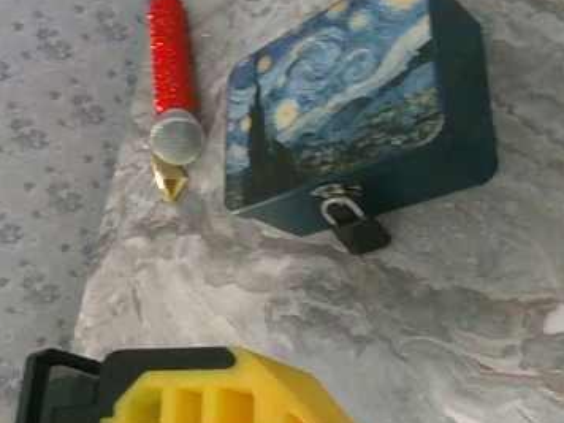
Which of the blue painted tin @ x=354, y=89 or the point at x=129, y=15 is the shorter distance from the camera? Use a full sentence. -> Weighing the blue painted tin @ x=354, y=89 against the point at x=129, y=15 for camera distance, the nearer is the blue painted tin @ x=354, y=89.
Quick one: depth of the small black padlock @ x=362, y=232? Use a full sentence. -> The small black padlock @ x=362, y=232 is at a depth of 42.5 centimeters.
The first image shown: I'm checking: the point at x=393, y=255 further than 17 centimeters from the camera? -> yes
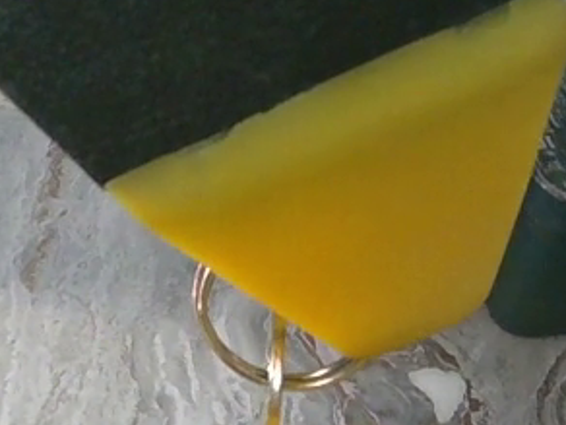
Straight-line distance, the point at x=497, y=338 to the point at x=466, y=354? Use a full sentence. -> The 3D distance between the point at x=497, y=338 and the point at x=466, y=354 comes to 1.5 centimeters.
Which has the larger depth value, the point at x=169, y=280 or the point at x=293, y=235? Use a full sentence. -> Looking at the point at x=169, y=280 and the point at x=293, y=235, the one further back is the point at x=169, y=280.
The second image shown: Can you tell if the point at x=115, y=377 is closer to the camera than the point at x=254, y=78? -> no
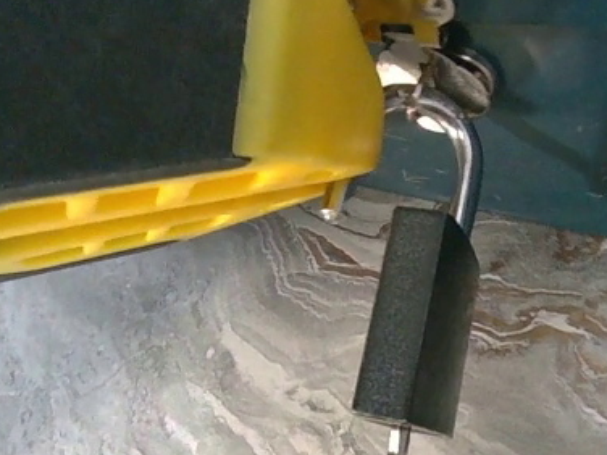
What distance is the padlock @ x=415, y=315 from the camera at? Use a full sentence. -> The photo places the padlock @ x=415, y=315 at a depth of 7.5 centimeters.
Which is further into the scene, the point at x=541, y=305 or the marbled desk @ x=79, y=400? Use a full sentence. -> Of the pair the point at x=541, y=305 and the marbled desk @ x=79, y=400, the one farther out is the marbled desk @ x=79, y=400.
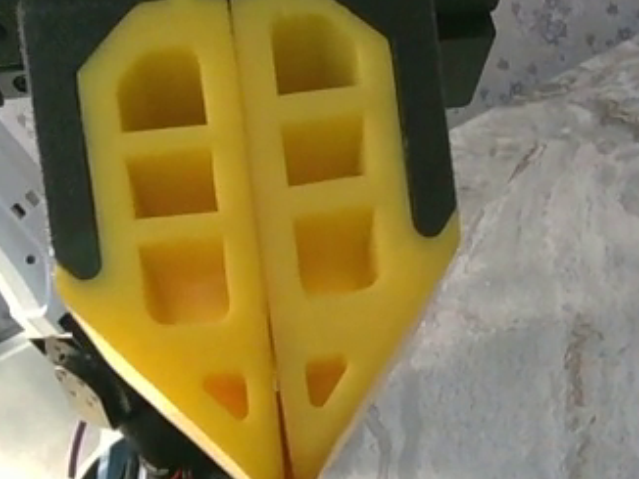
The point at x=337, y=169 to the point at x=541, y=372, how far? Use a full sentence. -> The Euclidean distance from the point at x=337, y=169 to the point at x=541, y=372 measures 38.0 centimeters.
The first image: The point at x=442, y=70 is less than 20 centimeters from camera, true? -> no
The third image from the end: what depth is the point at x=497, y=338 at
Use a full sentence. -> The point at x=497, y=338 has a depth from the camera of 29.6 centimeters.
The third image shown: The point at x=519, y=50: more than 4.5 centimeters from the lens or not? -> yes
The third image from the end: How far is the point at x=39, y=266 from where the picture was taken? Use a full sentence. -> The depth at the point at x=39, y=266 is 30.9 centimeters.
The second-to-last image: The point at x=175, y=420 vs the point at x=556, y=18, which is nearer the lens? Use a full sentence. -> The point at x=175, y=420 and the point at x=556, y=18 differ in depth, and the closer of them is the point at x=556, y=18.
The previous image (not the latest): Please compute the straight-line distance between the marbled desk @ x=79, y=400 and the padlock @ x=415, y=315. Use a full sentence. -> From the marbled desk @ x=79, y=400 to the padlock @ x=415, y=315 it is 12.6 centimeters.
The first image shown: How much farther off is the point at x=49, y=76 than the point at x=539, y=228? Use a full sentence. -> The depth of the point at x=49, y=76 minus the depth of the point at x=539, y=228 comes out to 35.0 centimeters.
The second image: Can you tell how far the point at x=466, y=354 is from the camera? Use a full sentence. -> The point at x=466, y=354 sits 29.0 centimeters from the camera.
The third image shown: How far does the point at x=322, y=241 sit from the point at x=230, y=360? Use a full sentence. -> distance from the point at x=230, y=360 to the point at x=322, y=241 is roughly 3.8 centimeters
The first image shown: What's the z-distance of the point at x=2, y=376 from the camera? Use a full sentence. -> The estimated depth of the point at x=2, y=376 from the camera is 66.2 centimeters.
